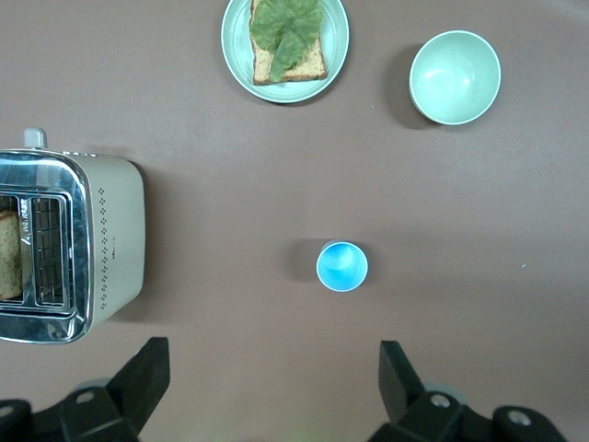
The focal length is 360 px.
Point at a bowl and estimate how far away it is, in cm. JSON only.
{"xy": [455, 75], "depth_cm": 56.8}
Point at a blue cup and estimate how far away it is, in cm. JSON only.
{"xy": [342, 262], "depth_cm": 60.5}
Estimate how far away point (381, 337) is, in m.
0.643
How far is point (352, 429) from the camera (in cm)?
66.8
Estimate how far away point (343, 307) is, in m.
0.636
